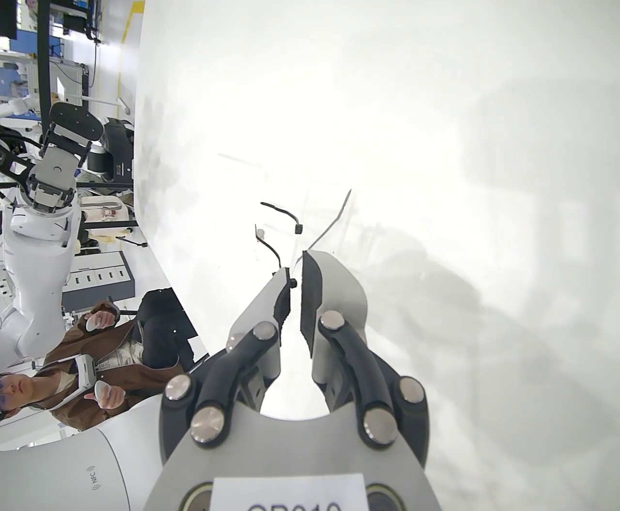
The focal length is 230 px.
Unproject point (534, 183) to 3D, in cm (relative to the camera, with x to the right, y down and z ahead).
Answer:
(9.4, -2.9, 8.8)

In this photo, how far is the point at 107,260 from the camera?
2.580 m

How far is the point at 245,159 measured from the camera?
0.698 ft

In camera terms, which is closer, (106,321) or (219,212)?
(219,212)

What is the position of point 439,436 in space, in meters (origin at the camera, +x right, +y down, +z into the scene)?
(0.081, 0.107, 0.132)

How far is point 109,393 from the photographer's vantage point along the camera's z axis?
2.918ft

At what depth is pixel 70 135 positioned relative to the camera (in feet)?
0.936

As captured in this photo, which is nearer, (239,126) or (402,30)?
(402,30)

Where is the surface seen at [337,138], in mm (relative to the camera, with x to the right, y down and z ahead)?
(22, -73, 146)

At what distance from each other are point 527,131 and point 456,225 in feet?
0.154

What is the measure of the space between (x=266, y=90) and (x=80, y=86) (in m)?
4.625

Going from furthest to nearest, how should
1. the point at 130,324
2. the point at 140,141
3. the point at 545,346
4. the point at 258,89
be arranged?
the point at 130,324 → the point at 140,141 → the point at 258,89 → the point at 545,346

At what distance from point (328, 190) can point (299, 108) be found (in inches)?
2.52

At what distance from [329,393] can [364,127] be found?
13.5 cm

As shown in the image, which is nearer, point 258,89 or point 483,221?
point 483,221

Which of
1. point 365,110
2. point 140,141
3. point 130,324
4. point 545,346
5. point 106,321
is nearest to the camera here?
point 545,346

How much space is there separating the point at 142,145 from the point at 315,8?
409mm

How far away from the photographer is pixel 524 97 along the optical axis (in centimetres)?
8.4

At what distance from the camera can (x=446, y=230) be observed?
0.114m

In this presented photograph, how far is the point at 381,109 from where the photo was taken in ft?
0.407

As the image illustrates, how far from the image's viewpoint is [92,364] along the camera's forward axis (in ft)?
3.043

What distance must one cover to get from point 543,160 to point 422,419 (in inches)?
4.18

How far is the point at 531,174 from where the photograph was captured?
0.290 feet
